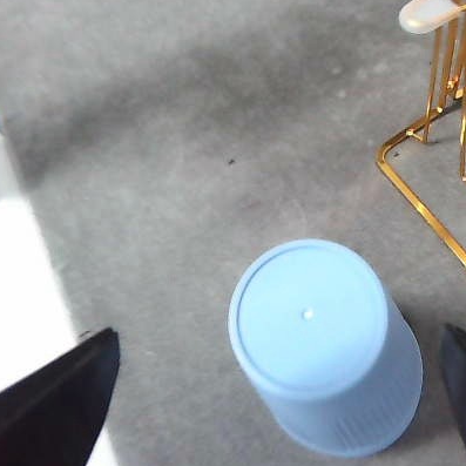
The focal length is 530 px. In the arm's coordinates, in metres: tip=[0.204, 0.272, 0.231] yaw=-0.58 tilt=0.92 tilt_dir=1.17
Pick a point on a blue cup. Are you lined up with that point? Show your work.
Blue cup: pixel (323, 342)
Where the gripper would land if lowered vertically: (328, 404)
Gap right in the picture ≈ 0.002 m
Gap up in the picture ≈ 0.018 m
Picture right, in the arm's axes = (cos(yaw), sin(yaw)) = (cos(-0.58), sin(-0.58)) = (0.836, -0.548)
Picture up, in the arm's axes = (-sin(yaw), cos(yaw)) = (0.548, 0.836)
Move = gap right * picture right + gap up * picture up = 0.002 * (0.836, -0.548) + 0.018 * (0.548, 0.836) = (0.012, 0.014) m
New position = tip + move = (0.204, 0.272) + (0.012, 0.014) = (0.216, 0.286) m
Length of the move = sqrt(0.012^2 + 0.014^2) = 0.018 m
Lined up (within 0.02 m)? 0.018 < 0.02, so yes
